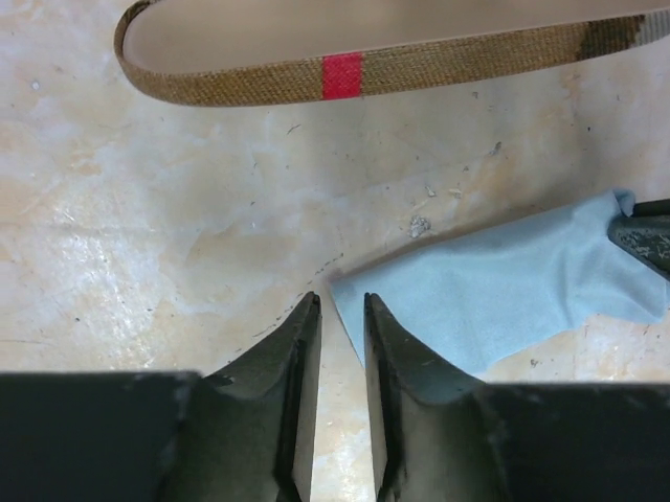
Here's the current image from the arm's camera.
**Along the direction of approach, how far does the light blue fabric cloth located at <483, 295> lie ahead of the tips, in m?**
about 0.018 meters

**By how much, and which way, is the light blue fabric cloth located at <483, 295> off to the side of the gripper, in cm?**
right by 6.1 centimeters

